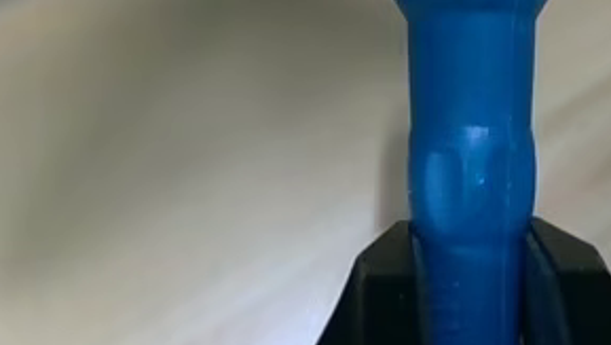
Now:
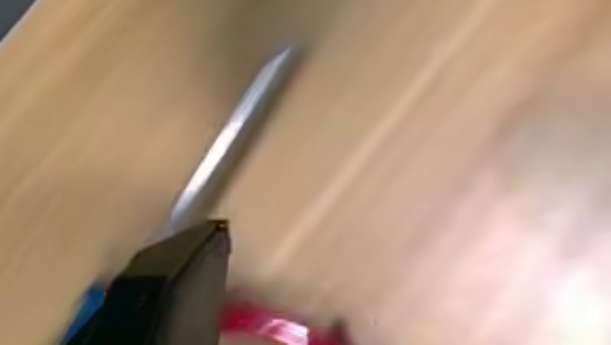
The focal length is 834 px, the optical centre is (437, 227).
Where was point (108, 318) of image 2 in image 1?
on the gripper
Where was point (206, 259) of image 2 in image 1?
on the gripper
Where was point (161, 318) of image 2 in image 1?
on the gripper
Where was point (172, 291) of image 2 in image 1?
on the gripper
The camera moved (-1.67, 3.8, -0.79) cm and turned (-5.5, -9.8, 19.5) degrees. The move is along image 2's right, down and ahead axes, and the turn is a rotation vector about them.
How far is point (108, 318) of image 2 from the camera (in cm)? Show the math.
Match in image 1: it moves with the camera, so can't triangulate
Depth ≈ 9.7 cm
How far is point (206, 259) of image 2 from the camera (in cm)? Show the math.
Match in image 1: it moves with the camera, so can't triangulate
Depth ≈ 11.7 cm
